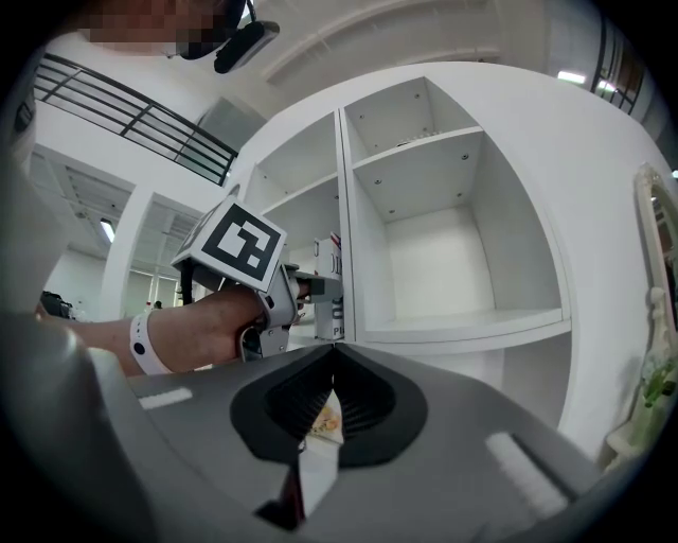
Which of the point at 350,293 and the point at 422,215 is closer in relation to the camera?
the point at 350,293

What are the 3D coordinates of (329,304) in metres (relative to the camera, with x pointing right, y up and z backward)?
(-0.011, -0.054, -0.229)

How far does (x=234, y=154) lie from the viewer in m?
1.91

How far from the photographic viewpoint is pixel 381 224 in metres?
0.43

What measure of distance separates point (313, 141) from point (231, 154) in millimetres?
2445

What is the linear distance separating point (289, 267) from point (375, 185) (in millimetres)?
277

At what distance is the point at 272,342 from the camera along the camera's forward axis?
14.2 cm

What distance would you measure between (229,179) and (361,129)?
204.3cm

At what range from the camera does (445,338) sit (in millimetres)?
156

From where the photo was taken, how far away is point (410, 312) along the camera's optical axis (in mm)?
394

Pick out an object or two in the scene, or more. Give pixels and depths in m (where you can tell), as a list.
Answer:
- thin white card [319, 430]
- book [324, 320]: 0.226 m

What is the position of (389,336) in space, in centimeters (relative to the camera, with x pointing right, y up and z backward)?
(6.6, -8.8, -19.1)

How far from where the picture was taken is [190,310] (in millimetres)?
98

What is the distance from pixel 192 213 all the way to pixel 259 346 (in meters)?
2.18

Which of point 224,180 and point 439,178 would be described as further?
point 224,180

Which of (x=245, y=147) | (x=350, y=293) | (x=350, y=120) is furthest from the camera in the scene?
(x=245, y=147)

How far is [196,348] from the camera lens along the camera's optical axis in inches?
3.71

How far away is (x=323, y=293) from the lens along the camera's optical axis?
193 millimetres
